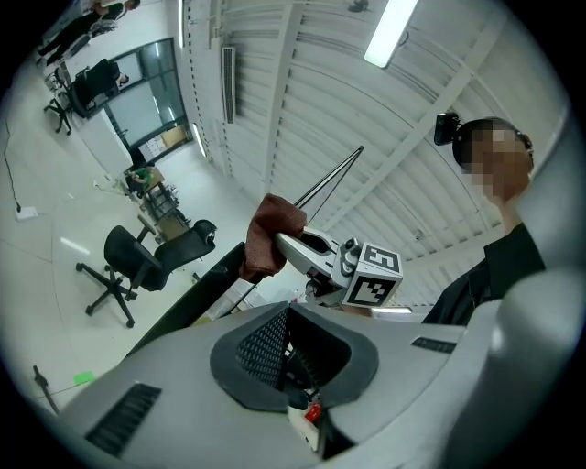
From the camera, how far is point [256, 135]? Roughly is fine.
=> 2.3 m
Distance from the cloth at pixel [270, 233] to point [179, 245]? Roughly is fine.
=> 1.2 m
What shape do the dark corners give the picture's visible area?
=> Rounded, like a fisheye view
Find out if point [179, 245] is farther than 0.42 m from the camera
Reply YES or NO.
=> YES
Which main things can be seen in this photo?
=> A gripper device with a reddish-brown cloth, a person with a blurred face, black office chairs, ceiling lights and a window are in view.
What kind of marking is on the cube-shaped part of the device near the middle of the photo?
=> It has black-and-white square fiducial-style markers on its faces.
How far back from the lens is point [414, 248]? Roughly is fine.
=> 1.7 m
